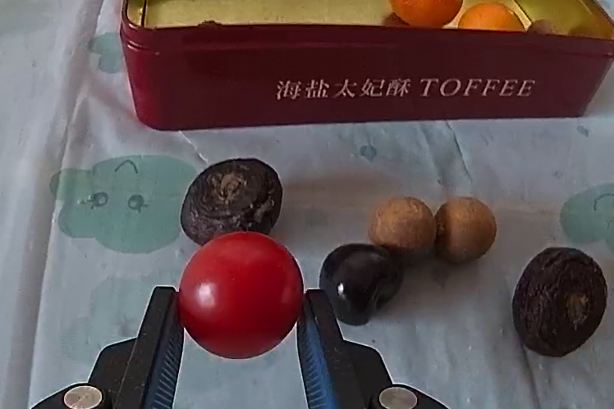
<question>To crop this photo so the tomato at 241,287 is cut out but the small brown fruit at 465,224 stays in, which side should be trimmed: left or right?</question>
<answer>left</answer>
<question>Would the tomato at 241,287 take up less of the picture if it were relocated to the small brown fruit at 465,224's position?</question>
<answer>yes</answer>
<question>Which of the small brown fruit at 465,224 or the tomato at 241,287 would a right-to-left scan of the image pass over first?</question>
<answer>the small brown fruit</answer>
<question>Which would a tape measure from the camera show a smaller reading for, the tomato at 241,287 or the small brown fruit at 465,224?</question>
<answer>the tomato</answer>
